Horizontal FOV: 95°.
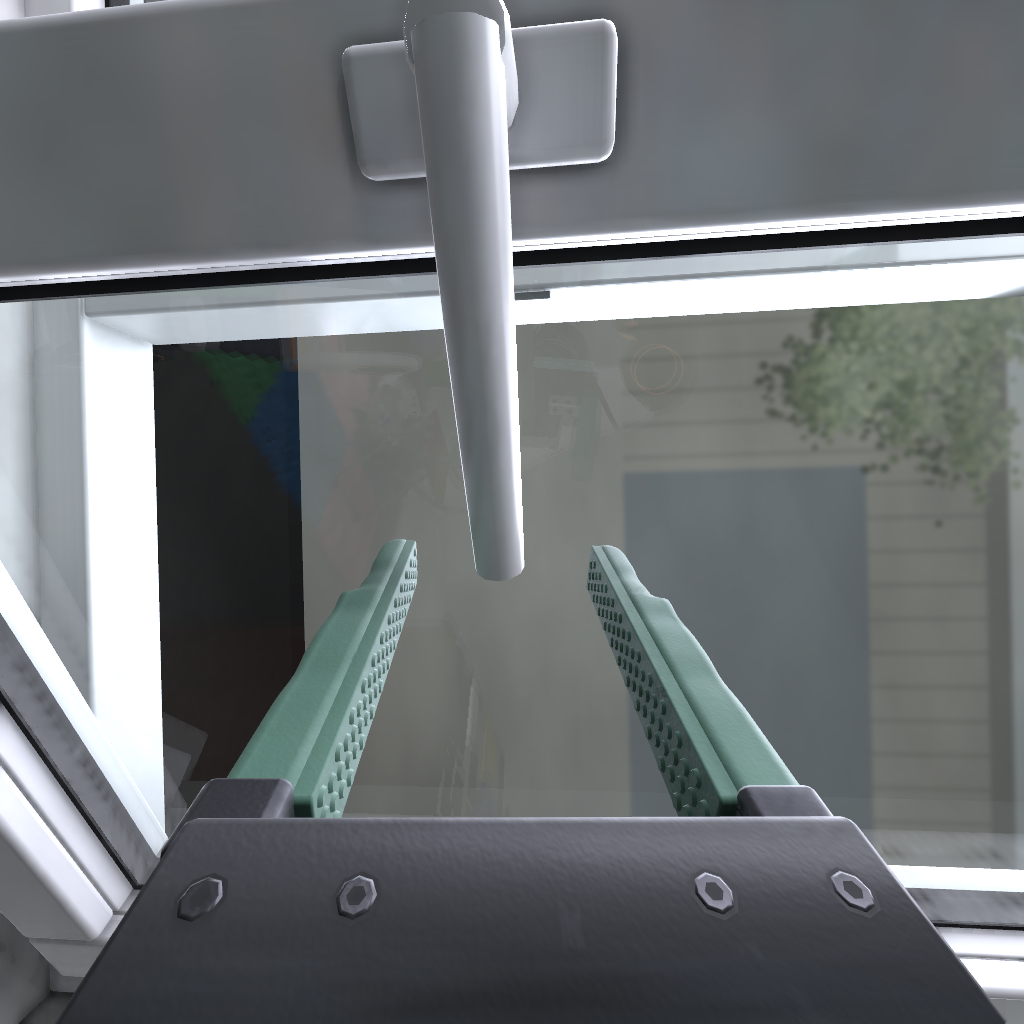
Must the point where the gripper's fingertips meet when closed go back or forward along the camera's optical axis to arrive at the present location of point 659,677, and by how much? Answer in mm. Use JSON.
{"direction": "back", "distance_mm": 68}

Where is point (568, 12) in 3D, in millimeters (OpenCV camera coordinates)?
(14, -126, 118)

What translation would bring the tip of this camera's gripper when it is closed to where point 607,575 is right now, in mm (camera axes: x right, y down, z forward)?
(32, 1, -24)

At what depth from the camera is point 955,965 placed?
4.4cm

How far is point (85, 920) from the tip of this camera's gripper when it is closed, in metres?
0.465

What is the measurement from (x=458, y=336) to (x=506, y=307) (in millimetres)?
12

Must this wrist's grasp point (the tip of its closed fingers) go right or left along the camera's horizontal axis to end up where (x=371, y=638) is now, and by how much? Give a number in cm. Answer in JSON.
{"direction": "left", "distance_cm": 2.9}

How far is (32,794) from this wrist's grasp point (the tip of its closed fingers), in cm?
39.4

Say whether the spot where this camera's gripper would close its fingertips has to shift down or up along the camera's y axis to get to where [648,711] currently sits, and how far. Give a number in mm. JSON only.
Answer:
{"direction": "down", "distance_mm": 25}

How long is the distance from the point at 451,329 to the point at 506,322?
1.3cm

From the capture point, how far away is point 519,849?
0.052m

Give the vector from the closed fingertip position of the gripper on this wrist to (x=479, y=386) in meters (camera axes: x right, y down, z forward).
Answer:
(-0.005, -0.048, -0.058)

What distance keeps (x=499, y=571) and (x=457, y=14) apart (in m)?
0.117

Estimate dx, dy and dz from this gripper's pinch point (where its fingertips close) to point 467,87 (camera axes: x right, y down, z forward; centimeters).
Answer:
(-0.5, -9.7, -8.1)

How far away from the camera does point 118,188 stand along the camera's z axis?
14.1cm

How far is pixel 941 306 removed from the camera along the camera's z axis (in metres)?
1.910

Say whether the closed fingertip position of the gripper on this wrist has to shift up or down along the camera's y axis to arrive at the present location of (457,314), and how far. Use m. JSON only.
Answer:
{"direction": "up", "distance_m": 0.062}

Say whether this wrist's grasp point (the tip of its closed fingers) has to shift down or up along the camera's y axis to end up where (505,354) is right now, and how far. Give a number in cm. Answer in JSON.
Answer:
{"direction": "up", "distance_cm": 5.5}

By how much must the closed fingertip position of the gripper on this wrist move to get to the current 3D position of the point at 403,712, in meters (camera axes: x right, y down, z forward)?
(-0.485, 0.883, 1.937)

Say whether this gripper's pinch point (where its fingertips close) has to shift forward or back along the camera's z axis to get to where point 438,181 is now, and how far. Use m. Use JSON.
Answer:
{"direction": "back", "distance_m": 0.074}
